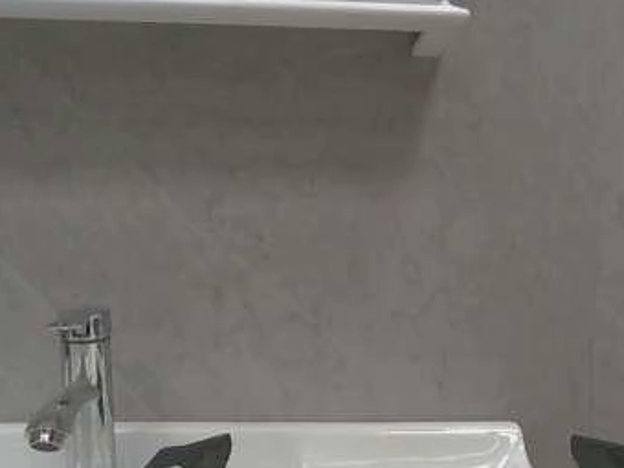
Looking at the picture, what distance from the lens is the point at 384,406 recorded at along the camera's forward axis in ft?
2.342

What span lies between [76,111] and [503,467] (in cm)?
53.1

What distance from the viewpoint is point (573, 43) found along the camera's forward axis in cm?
70.6

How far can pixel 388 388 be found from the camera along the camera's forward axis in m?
0.713

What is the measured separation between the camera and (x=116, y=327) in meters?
0.713

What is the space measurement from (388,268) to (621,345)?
25.6cm

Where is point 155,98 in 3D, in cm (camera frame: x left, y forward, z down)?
(14.9, 70.9, -12.9)

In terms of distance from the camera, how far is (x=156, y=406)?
28.12 inches

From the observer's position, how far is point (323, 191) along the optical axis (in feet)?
2.328

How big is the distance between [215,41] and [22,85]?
18.6 cm

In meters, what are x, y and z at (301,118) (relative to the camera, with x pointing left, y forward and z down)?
(0.009, 0.708, -0.111)

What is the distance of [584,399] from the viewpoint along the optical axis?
714 mm

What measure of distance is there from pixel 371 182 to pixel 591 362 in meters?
0.293

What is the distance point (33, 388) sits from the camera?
0.714m

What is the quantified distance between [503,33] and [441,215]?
188 millimetres

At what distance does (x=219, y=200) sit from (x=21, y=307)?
8.58 inches

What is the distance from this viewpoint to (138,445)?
2.268 ft

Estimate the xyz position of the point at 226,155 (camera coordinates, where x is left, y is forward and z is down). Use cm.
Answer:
(8.1, 70.9, -7.5)
